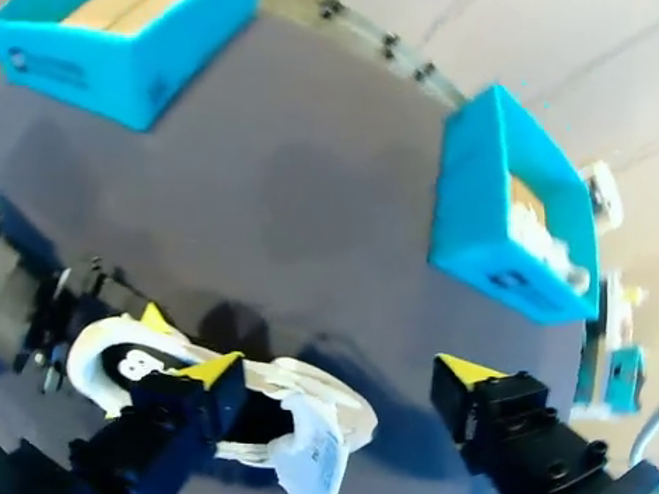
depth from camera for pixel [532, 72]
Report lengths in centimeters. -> Maybe 132.6 centimeters.
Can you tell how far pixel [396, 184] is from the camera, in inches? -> Roughly 16.2 inches from the viewpoint.
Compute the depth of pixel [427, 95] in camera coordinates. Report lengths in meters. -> The camera is 0.501 meters from pixel [427, 95].
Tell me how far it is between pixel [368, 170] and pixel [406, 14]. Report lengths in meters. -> That's roughly 1.882 meters.
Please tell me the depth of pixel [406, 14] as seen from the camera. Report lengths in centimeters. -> Roughly 148.6 centimeters.
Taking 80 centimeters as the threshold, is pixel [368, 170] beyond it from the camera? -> nope
